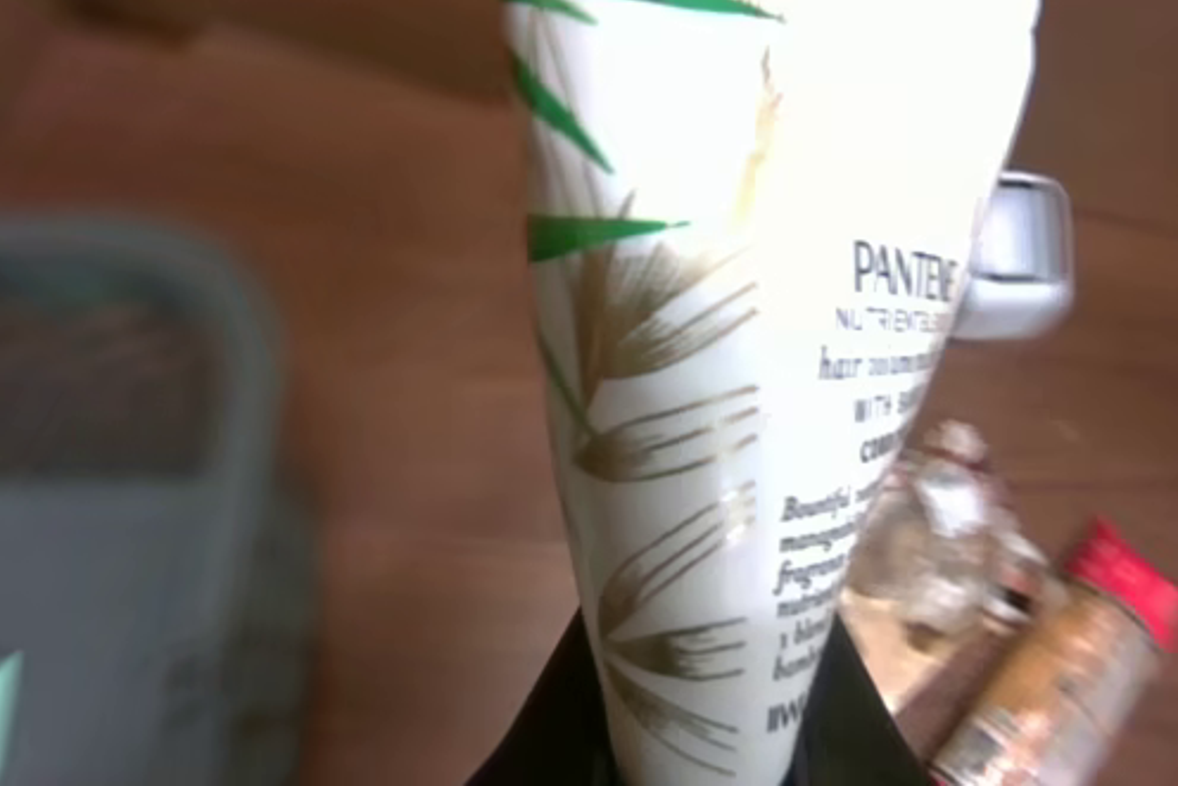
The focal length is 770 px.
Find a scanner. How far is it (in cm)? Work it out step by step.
Position in the image: (1017, 262)
Edges: (1007, 337), (1047, 178)
Size in pixels = √((1047 − 1007)² + (337 − 178)²) = 164 px
Physical size ≈ 13.6 cm
Depth = focal length × physical size ÷ size in pixels = 770 × 13.6 ÷ 164 = 63.9 cm
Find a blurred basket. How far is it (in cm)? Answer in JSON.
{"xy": [84, 407], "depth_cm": 50.0}
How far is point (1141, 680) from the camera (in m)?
0.581
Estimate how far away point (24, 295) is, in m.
0.523
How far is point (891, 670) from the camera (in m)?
0.531
